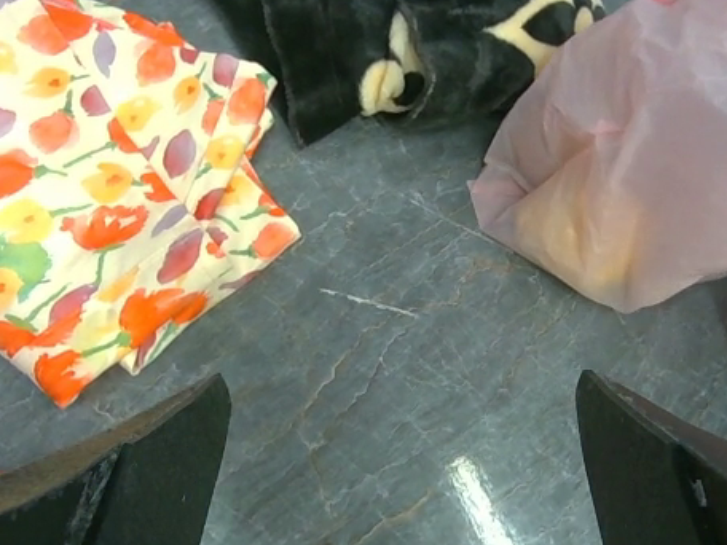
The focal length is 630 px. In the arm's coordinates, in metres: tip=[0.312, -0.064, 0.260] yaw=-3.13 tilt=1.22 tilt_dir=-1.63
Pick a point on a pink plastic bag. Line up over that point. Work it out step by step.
Pink plastic bag: at (726, 117)
Where the gripper would land: (332, 474)
Error right in the image ~ 0.183 m
Error up in the image ~ 0.165 m
Image right, in the arm's axes = (cos(yaw), sin(yaw)) = (cos(-3.13), sin(-3.13)) = (-1.000, -0.012)
Image up, in the arm's axes = (-sin(yaw), cos(yaw)) = (0.012, -1.000)
Move = error right * image right + error up * image up = 0.183 * (-1.000, -0.012) + 0.165 * (0.012, -1.000) = (-0.181, -0.167) m
Target = tip + move = (0.312, -0.064) + (-0.181, -0.167) = (0.131, -0.231) m
Length of the move = sqrt((-0.181)**2 + (-0.167)**2) = 0.246 m
Lined up already (within 0.02 m)? 0.246 >= 0.02, so no
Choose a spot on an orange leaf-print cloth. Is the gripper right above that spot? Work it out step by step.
Orange leaf-print cloth: at (82, 204)
Where the gripper would land: (332, 474)
Error right in the image ~ -0.156 m
Error up in the image ~ 0.149 m
Image right, in the arm's axes = (cos(yaw), sin(yaw)) = (cos(-3.13), sin(-3.13)) = (-1.000, -0.012)
Image up, in the arm's axes = (-sin(yaw), cos(yaw)) = (0.012, -1.000)
Move = error right * image right + error up * image up = -0.156 * (-1.000, -0.012) + 0.149 * (0.012, -1.000) = (0.158, -0.147) m
Target = tip + move = (0.312, -0.064) + (0.158, -0.147) = (0.470, -0.211) m
Length of the move = sqrt(0.158**2 + (-0.147)**2) = 0.216 m
Lined up (within 0.02 m)? 0.216 >= 0.02, so no
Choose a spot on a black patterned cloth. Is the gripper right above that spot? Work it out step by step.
Black patterned cloth: at (407, 21)
Where the gripper would land: (332, 474)
Error right in the image ~ 0.034 m
Error up in the image ~ 0.286 m
Image right, in the arm's axes = (cos(yaw), sin(yaw)) = (cos(-3.13), sin(-3.13)) = (-1.000, -0.012)
Image up, in the arm's axes = (-sin(yaw), cos(yaw)) = (0.012, -1.000)
Move = error right * image right + error up * image up = 0.034 * (-1.000, -0.012) + 0.286 * (0.012, -1.000) = (-0.031, -0.286) m
Target = tip + move = (0.312, -0.064) + (-0.031, -0.286) = (0.281, -0.350) m
Length of the move = sqrt((-0.031)**2 + (-0.286)**2) = 0.288 m
Lined up (within 0.02 m)? 0.288 >= 0.02, so no
